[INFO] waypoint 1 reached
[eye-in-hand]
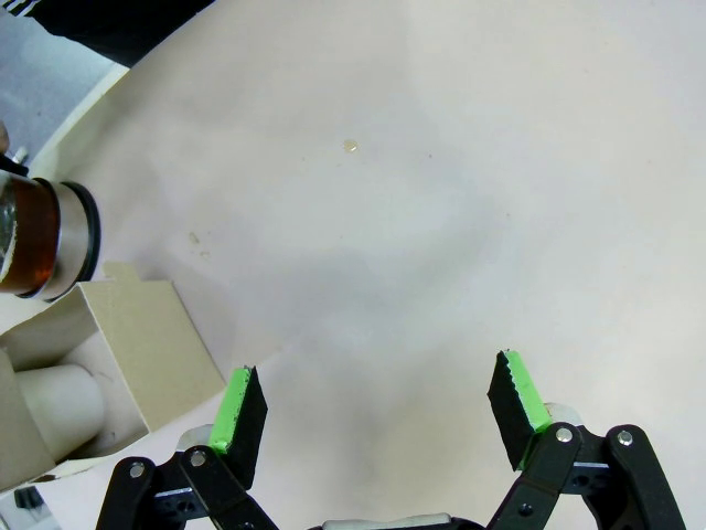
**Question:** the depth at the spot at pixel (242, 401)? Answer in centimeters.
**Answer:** 11.5 cm.

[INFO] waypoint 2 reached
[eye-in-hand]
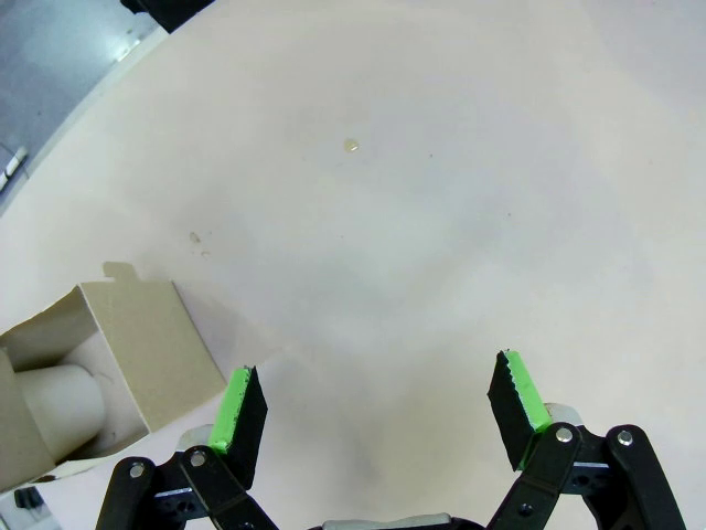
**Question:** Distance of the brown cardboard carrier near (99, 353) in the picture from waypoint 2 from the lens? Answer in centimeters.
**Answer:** 26.0 cm.

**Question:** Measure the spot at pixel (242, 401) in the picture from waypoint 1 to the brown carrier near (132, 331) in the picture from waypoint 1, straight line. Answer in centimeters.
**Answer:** 10.7 cm.

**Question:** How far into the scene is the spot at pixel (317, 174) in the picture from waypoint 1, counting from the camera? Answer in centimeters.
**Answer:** 24.5 cm.

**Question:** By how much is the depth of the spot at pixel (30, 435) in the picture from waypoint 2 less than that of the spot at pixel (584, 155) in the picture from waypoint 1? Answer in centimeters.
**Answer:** 5.5 cm.

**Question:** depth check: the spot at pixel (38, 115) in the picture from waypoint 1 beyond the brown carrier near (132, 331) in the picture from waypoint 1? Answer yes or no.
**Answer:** Yes.

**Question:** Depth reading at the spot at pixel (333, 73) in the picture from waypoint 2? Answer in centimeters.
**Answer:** 24.7 cm.

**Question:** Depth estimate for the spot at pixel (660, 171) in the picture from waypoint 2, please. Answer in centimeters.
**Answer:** 21.3 cm.

